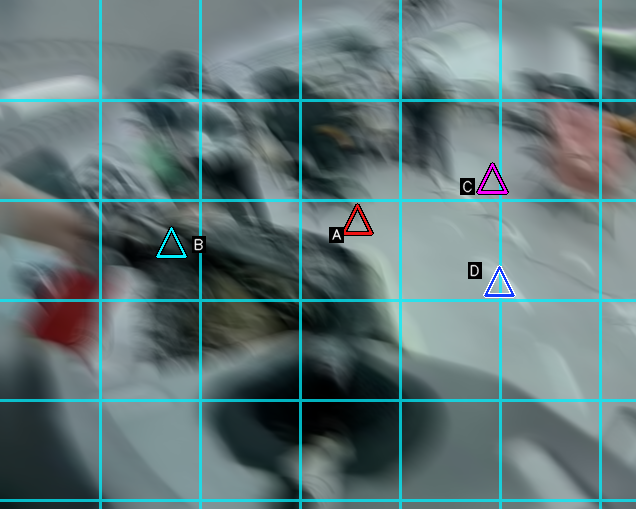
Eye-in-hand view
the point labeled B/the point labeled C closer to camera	point labeled B
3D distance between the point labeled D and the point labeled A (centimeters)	107.5
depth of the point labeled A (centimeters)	150.1
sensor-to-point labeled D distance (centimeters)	73.9
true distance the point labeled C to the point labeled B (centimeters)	242.4
